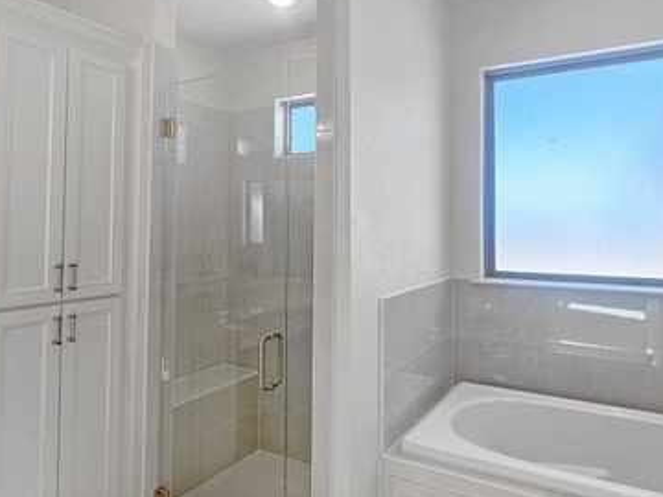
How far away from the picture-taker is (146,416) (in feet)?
7.46

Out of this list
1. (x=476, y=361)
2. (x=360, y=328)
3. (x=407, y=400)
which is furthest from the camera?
(x=476, y=361)

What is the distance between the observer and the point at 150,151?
2.22 m

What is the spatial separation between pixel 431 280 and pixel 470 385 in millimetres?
618

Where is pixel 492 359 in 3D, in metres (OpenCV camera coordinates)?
(0.86, 0.58, 2.51)

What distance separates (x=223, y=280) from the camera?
2233 mm

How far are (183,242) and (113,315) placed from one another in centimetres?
44

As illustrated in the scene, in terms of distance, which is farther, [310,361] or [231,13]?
[231,13]

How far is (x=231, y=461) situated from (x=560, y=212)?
79.7 inches

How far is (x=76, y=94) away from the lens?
2010 mm

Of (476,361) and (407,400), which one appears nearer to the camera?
(407,400)

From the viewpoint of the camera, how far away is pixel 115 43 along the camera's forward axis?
2.10 meters

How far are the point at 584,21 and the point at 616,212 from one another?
96 centimetres

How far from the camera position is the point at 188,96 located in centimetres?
221

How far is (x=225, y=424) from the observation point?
2.28 metres

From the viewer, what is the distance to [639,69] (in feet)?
7.11

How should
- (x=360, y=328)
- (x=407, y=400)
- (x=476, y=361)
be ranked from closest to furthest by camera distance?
(x=360, y=328), (x=407, y=400), (x=476, y=361)

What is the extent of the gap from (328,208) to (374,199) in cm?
21

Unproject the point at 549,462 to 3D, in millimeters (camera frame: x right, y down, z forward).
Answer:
(1040, 1000, 2262)

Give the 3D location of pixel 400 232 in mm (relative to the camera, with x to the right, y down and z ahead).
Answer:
(303, -75, 2003)

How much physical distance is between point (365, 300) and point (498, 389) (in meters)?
1.15

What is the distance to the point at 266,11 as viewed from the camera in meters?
2.69
